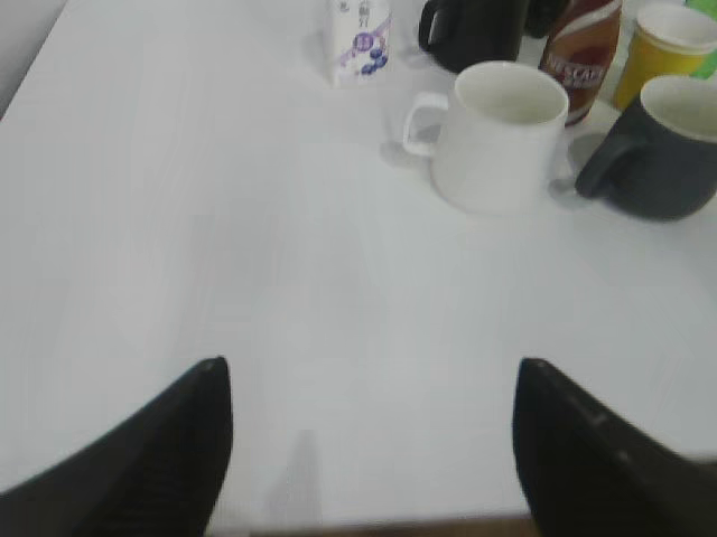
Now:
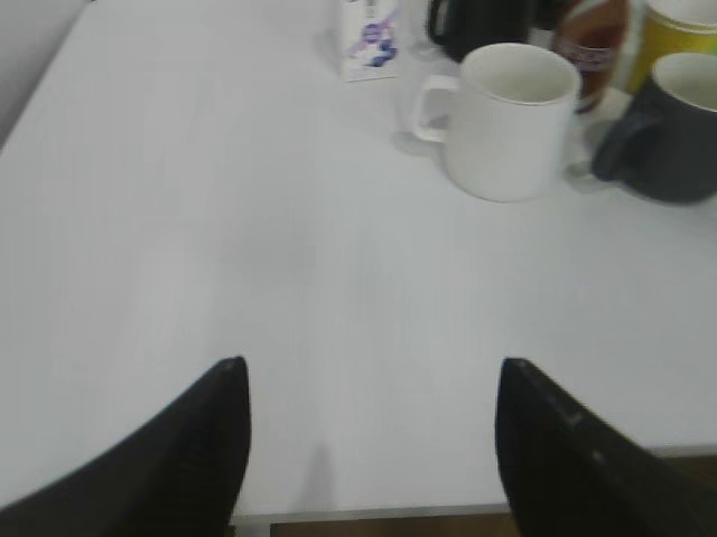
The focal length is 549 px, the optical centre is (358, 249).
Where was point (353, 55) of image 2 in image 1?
[344, 63]
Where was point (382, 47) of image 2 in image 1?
[373, 56]
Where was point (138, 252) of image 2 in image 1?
[127, 263]
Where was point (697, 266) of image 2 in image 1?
[675, 287]
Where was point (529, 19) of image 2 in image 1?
[520, 29]
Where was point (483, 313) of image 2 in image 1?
[468, 332]
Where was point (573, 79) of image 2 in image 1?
[562, 102]
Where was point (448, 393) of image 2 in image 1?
[433, 412]
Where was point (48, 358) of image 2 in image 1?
[37, 373]
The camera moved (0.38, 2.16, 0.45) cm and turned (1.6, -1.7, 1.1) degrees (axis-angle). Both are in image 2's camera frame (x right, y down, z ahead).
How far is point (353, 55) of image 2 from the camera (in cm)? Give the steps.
Same point in image 1: (344, 63)
Lens distortion: small
Without the rotation = (344, 63) rotated by (-1.6, 1.7, -1.1) degrees = (357, 80)
Parallax in y = 80 - 55 = 25 px
Pixels from centre = 80 - 249 = -169 px
Depth = (focal length × move down - pixels from centre × move ahead) / parallax = (549 × 2.16 - (-169) × 0.45) / 25 = (1185.84 - (-76.05)) / 25 = 1261.89 / 25 = 50.5 cm
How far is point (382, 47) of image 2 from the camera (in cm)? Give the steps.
Same point in image 1: (373, 56)
Lens distortion: small
Without the rotation = (373, 56) rotated by (-1.6, 1.7, -1.1) degrees = (386, 72)
Parallax in y = 72 - 47 = 25 px
Pixels from centre = 72 - 249 = -177 px
Depth = (focal length × move down - pixels from centre × move ahead) / parallax = (549 × 2.16 - (-177) × 0.45) / 25 = (1185.84 - (-79.65)) / 25 = 1265.49 / 25 = 50.6 cm
